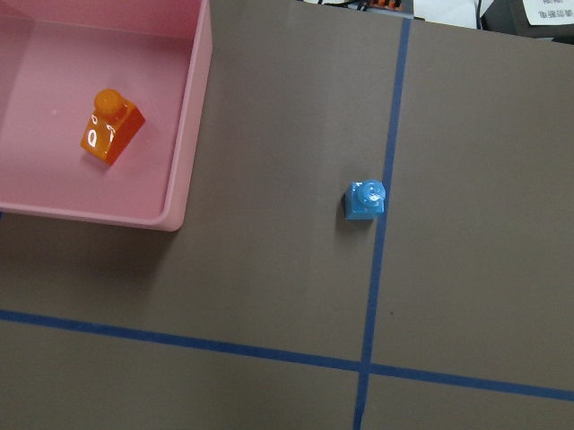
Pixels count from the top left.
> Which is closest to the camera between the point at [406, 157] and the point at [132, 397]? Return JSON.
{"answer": "point at [132, 397]"}
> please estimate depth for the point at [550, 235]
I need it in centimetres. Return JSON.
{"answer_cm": 45.0}
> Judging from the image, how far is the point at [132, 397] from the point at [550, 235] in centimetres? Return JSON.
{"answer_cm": 46.4}
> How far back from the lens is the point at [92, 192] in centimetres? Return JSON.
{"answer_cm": 43.1}
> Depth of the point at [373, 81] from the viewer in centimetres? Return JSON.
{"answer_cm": 47.5}
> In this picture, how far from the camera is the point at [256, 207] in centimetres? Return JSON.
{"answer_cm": 44.0}
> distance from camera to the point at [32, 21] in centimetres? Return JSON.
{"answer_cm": 46.5}
